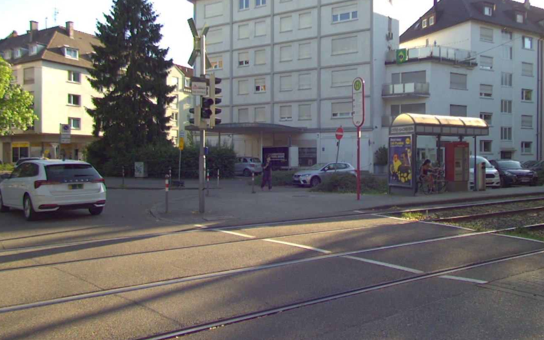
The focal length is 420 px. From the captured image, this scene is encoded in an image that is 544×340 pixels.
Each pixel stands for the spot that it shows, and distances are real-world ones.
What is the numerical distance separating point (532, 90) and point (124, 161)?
4166cm

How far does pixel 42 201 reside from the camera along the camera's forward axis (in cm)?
974

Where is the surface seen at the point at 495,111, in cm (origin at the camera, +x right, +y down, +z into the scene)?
(2267, -579, 4095)

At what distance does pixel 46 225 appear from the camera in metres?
9.60

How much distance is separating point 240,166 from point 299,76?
38.4ft

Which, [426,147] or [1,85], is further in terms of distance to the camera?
[1,85]

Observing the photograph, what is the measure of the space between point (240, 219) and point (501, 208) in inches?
345

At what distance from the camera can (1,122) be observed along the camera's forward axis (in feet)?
144

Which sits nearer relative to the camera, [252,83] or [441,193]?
[441,193]

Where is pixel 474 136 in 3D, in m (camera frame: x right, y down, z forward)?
(8.30, -1.33, 16.59)

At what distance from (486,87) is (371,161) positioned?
15181mm

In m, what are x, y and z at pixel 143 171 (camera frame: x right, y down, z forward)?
(-8.81, 0.11, 29.15)

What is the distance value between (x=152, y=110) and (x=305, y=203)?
2175 cm

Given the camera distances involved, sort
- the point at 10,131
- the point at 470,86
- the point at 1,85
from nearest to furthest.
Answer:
the point at 470,86
the point at 1,85
the point at 10,131

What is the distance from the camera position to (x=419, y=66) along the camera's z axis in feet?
124

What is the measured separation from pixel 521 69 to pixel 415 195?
3720 centimetres

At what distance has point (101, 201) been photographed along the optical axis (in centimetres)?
1050

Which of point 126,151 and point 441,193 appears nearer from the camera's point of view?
point 441,193

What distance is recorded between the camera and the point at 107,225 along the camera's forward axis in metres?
9.59

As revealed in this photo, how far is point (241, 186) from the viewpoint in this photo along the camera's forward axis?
993 inches

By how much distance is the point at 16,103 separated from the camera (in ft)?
148

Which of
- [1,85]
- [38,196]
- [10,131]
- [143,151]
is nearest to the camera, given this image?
[38,196]

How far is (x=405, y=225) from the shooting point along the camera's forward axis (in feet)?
29.7
